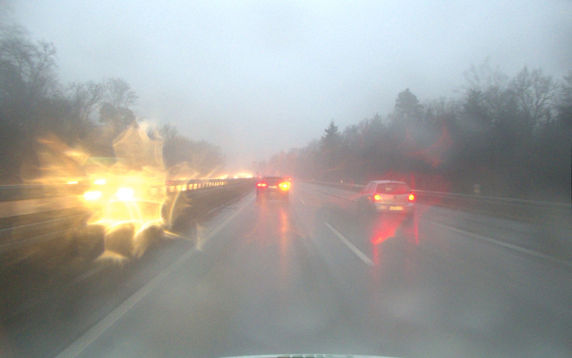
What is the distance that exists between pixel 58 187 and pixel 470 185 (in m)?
20.2

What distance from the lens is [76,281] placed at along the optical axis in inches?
242

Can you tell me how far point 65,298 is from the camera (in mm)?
5975

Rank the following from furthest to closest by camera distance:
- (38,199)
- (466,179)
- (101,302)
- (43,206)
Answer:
(466,179) > (43,206) > (38,199) > (101,302)

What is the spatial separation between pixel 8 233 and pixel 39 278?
96cm

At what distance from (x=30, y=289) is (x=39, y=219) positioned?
255cm

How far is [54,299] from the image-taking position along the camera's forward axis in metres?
5.85

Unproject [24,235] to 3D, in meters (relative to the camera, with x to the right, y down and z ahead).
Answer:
(-3.65, 0.78, 6.60)

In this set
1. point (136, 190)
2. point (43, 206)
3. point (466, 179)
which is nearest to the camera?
point (43, 206)

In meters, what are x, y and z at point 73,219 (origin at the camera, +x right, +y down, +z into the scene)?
(-3.98, 0.75, 8.84)

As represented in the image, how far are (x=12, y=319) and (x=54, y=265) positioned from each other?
1981mm

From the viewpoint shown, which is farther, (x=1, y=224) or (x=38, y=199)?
(x=38, y=199)

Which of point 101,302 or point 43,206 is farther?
point 43,206

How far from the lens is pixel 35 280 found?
20.3ft

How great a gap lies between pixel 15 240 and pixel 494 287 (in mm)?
6725

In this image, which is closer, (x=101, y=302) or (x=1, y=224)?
(x=101, y=302)

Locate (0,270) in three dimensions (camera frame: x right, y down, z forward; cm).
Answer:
(-375, 116, 620)

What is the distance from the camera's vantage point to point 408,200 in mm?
16187

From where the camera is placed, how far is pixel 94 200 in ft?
35.8

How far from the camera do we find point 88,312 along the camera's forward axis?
221 inches

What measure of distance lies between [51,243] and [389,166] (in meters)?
11.2

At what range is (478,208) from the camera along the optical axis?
23.9m

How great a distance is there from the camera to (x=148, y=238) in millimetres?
9710
